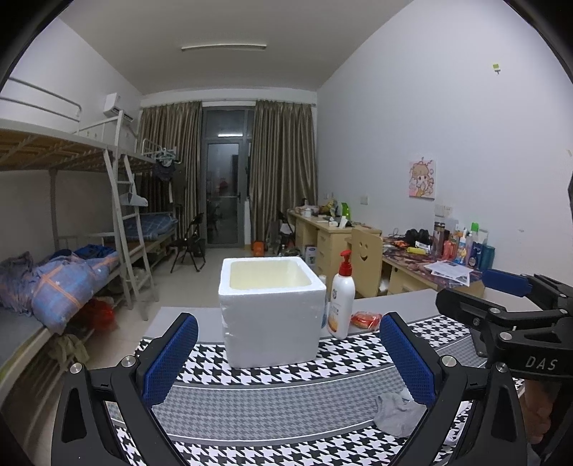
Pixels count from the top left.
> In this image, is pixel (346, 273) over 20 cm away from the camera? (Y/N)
Y
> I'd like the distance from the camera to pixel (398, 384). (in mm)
I'd say 306 mm.
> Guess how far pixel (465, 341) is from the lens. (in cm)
Pixel (465, 341) sits about 38.3 cm away.
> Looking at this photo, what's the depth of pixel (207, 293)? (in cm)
Roughly 220.0 cm.
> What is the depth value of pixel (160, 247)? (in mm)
That's 2914 mm.
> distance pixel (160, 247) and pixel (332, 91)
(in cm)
They're about 363.0 cm apart.
